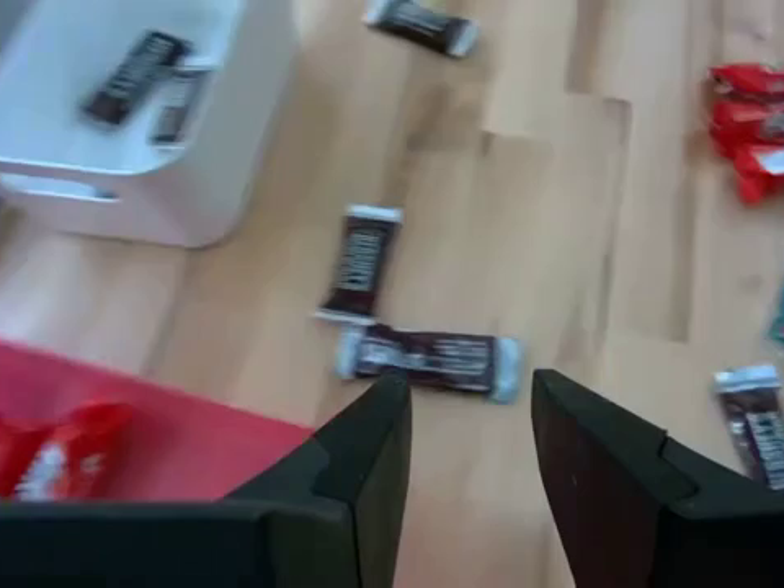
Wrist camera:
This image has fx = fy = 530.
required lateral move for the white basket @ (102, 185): left
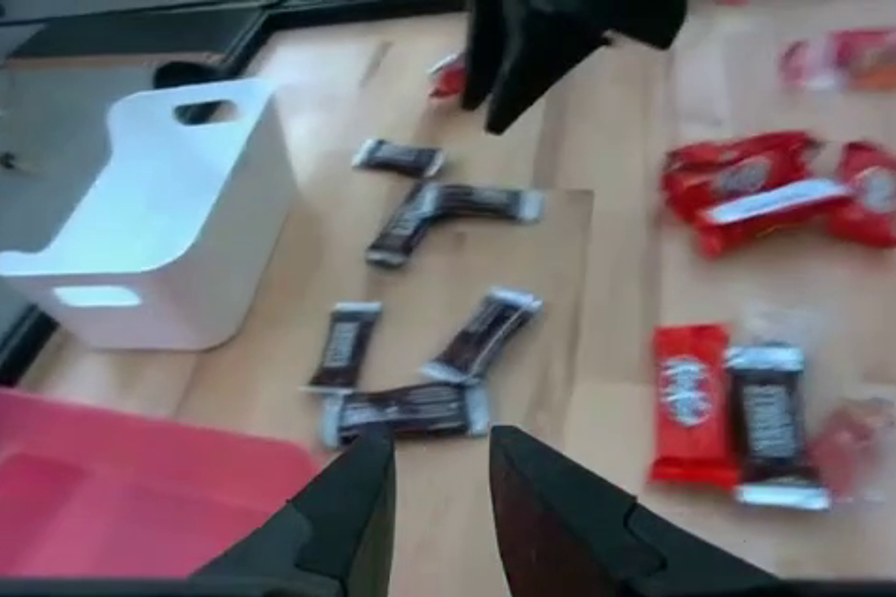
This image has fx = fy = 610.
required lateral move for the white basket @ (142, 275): left
